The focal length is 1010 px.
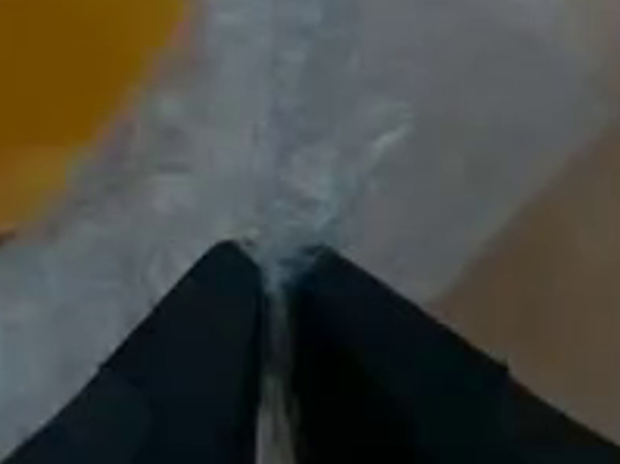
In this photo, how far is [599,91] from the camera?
1.002ft

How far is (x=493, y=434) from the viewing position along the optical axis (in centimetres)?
6.7

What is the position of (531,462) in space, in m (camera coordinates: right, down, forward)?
(0.013, 0.013, 0.064)

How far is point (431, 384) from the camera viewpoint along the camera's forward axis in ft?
0.244

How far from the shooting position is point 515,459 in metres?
0.064

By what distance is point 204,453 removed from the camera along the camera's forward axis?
0.203ft

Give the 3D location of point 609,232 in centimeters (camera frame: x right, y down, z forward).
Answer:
(7.9, -0.1, 28.6)

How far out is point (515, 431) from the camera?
68 mm

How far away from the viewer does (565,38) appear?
31.3cm

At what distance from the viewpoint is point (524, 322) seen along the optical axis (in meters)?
0.272

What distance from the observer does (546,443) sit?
6.7cm
